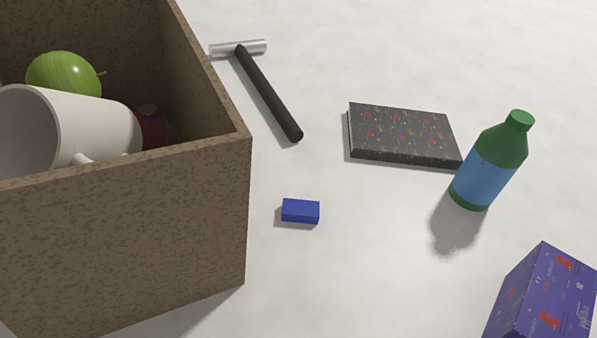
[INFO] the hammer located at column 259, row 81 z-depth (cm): 67.2
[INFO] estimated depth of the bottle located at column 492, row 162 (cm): 49.3
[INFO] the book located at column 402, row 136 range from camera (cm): 62.1
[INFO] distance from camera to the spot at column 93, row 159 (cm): 32.0
